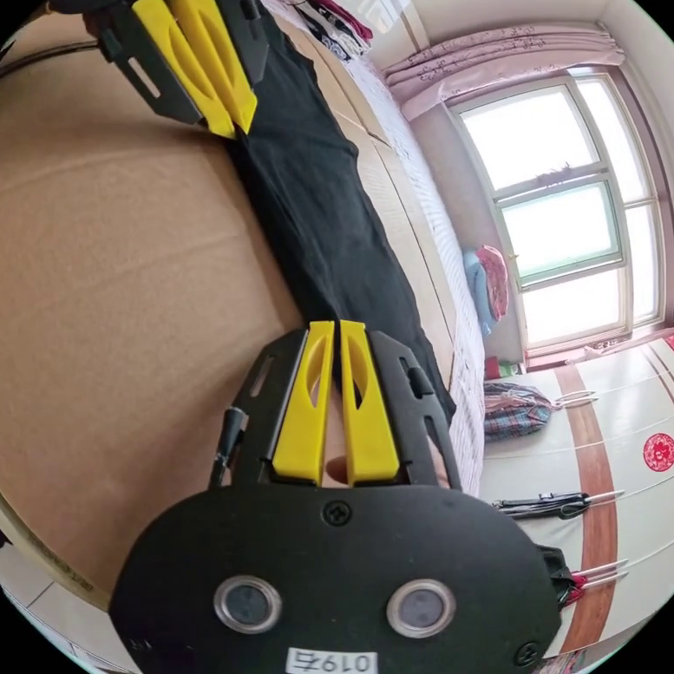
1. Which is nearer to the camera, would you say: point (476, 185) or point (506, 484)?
point (506, 484)
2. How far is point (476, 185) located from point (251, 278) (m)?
3.07 m
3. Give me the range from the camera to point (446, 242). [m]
1.55 m
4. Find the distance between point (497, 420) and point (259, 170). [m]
2.71 m
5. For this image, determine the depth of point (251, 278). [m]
0.19 m
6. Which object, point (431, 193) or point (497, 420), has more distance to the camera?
point (497, 420)
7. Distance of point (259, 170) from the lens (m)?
0.19 m
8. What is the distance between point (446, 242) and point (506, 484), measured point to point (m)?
2.18 m
